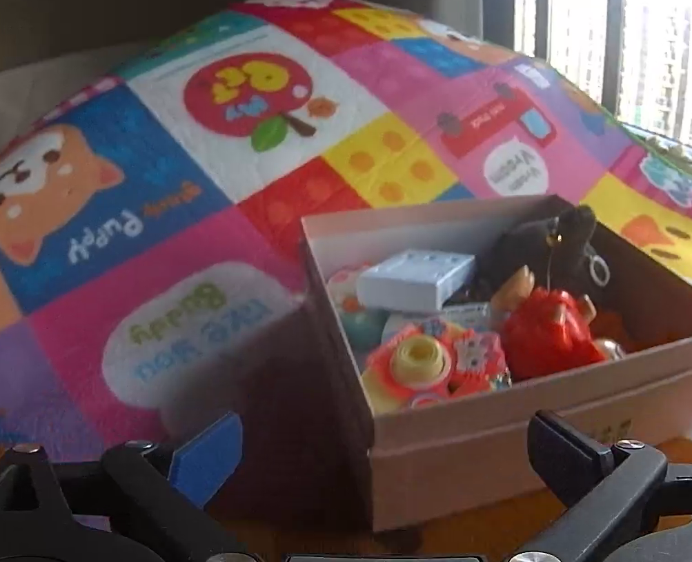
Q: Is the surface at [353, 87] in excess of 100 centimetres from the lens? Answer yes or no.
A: No
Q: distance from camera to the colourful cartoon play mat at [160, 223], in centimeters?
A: About 38.8 centimetres
